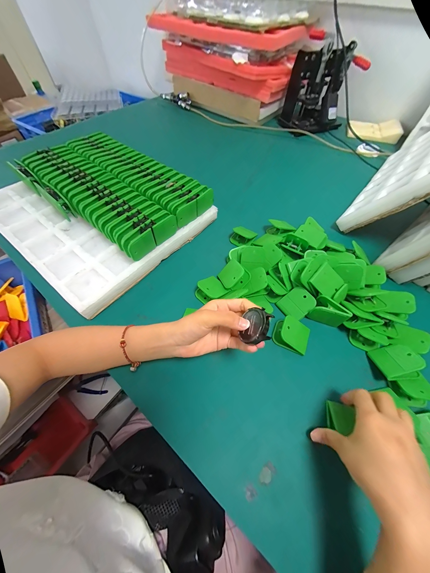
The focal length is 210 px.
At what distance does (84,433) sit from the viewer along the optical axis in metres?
0.528

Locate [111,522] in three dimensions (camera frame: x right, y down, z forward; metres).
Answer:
(-0.133, 0.304, 0.269)

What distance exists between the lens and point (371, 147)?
2.303ft

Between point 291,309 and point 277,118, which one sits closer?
point 291,309

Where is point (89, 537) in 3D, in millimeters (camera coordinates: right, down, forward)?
(-146, 292, 243)

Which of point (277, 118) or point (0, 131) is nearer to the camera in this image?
point (277, 118)

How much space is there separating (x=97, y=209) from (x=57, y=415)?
59.0cm

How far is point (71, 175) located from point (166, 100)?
0.666 meters

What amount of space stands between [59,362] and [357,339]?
0.453 meters

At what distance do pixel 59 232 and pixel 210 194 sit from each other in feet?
1.069

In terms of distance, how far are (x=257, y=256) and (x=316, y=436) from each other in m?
0.288

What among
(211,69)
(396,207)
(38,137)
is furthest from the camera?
(211,69)

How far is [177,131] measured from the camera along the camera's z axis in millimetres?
924

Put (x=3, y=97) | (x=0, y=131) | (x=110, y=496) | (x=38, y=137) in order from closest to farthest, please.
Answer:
(x=110, y=496), (x=38, y=137), (x=0, y=131), (x=3, y=97)

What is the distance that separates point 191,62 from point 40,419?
1.276 m

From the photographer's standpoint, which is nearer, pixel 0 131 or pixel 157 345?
pixel 157 345

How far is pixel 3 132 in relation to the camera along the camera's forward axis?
1.135 metres

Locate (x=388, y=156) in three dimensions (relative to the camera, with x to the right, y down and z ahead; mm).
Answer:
(555, -417, 669)

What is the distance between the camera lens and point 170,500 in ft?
1.039

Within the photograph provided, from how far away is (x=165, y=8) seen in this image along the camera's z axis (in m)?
0.742

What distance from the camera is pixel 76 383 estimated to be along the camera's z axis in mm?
639

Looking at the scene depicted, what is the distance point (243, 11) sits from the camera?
654 mm

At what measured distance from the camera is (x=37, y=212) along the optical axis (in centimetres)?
45.4
